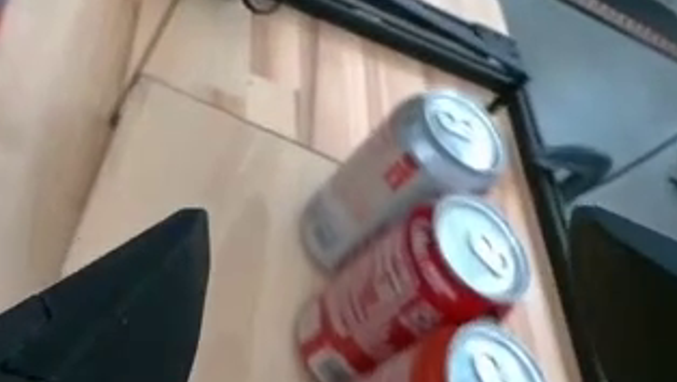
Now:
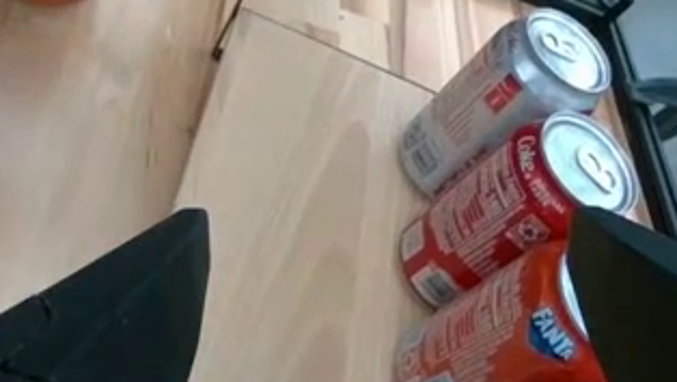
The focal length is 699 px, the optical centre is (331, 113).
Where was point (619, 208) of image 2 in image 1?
[514, 290]
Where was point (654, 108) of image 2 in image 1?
[559, 175]
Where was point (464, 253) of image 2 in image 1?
[360, 337]
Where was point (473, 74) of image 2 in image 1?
[373, 149]
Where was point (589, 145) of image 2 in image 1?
[483, 227]
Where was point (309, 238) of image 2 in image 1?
hidden
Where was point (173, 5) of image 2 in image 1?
[71, 69]
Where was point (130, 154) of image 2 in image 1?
[13, 229]
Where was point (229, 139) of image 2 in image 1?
[120, 215]
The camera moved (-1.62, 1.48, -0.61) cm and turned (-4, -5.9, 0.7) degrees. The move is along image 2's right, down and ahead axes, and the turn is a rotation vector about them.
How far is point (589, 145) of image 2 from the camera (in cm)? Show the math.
Match in image 1: (483, 227)
Lens distortion: small
With the camera's turn undone = (483, 227) rotated by (4, 5.9, -0.7) degrees = (560, 178)
Disparity in y = 178 - 145 = 33 px
Pixels from centre = 178 - 113 = 65 px
Depth = (focal length * move down - pixels from centre * move ahead) / disparity = (699 * 1.48 - 65 * (-0.61)) / 33 = (1034.52 - (-39.65)) / 33 = 1074.17 / 33 = 32.6 cm
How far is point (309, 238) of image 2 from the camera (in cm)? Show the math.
Match in image 1: hidden, so can't triangulate
Estimated depth ≈ 37.3 cm
